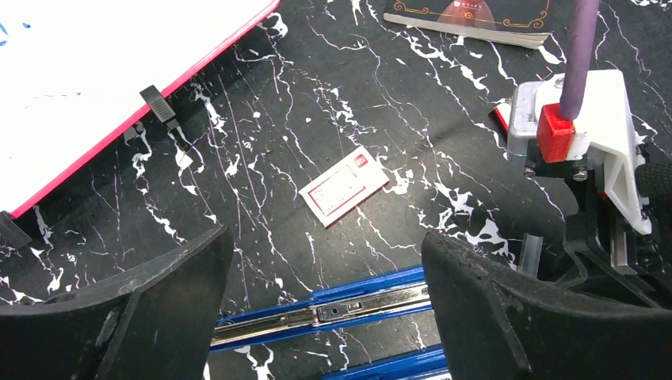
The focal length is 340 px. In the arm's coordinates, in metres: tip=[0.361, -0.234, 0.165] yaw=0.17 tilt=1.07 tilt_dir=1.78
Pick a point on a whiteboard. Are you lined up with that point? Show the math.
Whiteboard: at (89, 51)
Spot straight below the gripper: (336, 246)
Error right in the image: about -0.183 m
Error up in the image: about 0.141 m
Image right, in the arm's axes = (cos(yaw), sin(yaw)) = (cos(0.17), sin(0.17)) = (0.986, 0.169)
Image up, in the arm's axes = (-sin(yaw), cos(yaw)) = (-0.169, 0.986)
Move = error right * image right + error up * image up = -0.183 * (0.986, 0.169) + 0.141 * (-0.169, 0.986) = (-0.204, 0.108) m
Target = tip + move = (0.361, -0.234) + (-0.204, 0.108) = (0.157, -0.126) m
Length of the move = sqrt((-0.204)^2 + 0.108^2) = 0.231 m
Lined up (within 0.02 m)? 0.231 >= 0.02, so no
